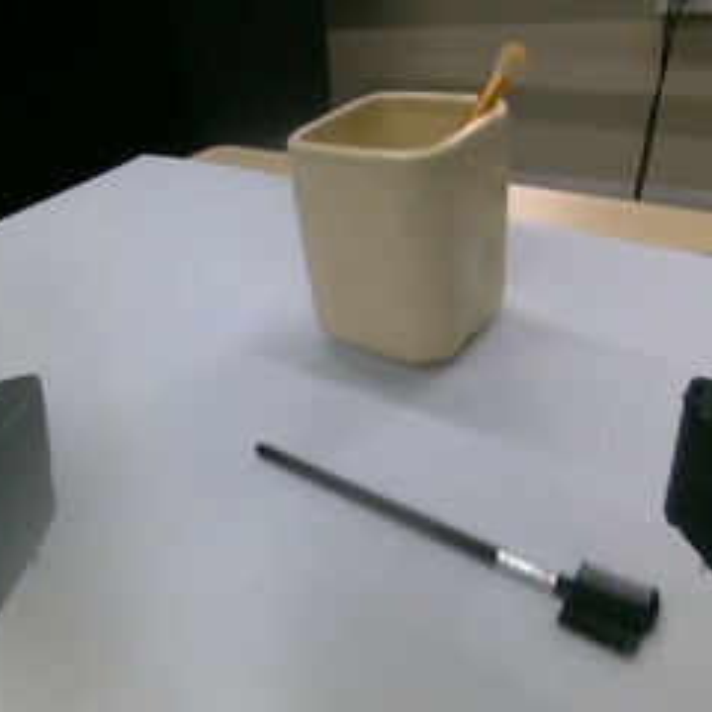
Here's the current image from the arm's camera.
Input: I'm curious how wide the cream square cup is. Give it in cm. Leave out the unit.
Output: 9.7
